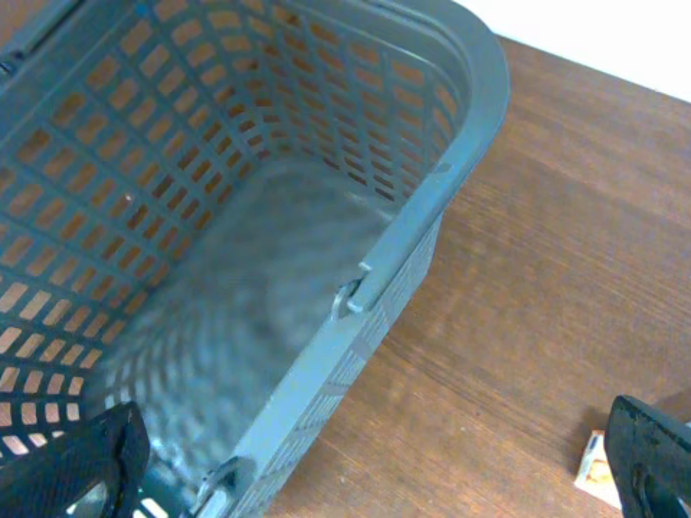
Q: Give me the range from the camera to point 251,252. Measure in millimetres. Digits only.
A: 513
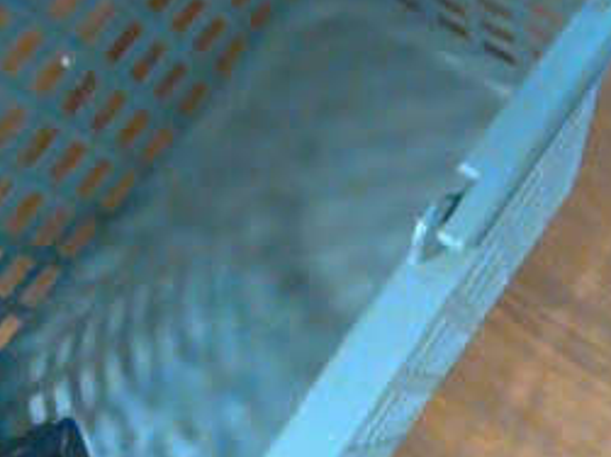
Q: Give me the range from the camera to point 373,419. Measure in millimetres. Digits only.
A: 215
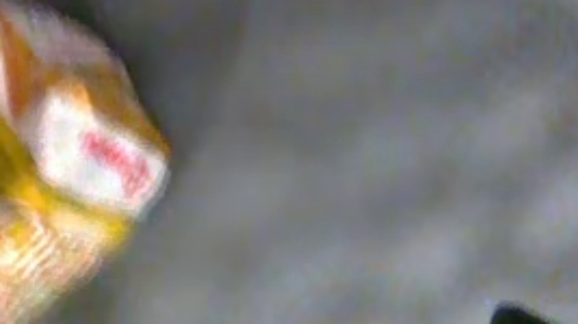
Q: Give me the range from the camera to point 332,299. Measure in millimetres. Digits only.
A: 195
